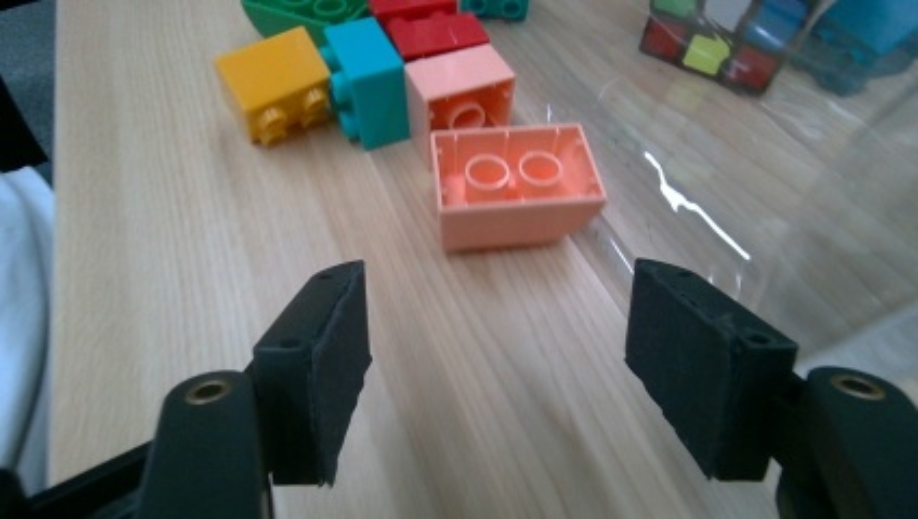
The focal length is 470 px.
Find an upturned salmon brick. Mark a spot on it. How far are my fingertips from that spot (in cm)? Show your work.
Where the fingertips would meet: at (495, 287), depth ≈ 11.2 cm
Upturned salmon brick: at (514, 184), depth ≈ 14.2 cm
Forward = object depth − fingertip depth = 14.2 − 11.2 = 3.0 cm
Right of the fingertips ≈ 0.8 cm
Down from the fingertips ≈ -2.9 cm
Straight-line distance = √(forward² + right² + down²) = √(3.0² + 0.8² + (-2.9)²) = 4.2 cm
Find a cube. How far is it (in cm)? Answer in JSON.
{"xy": [715, 48], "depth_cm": 18.9}
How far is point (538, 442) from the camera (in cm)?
12.0
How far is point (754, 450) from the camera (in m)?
0.070
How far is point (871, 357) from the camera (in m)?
0.130
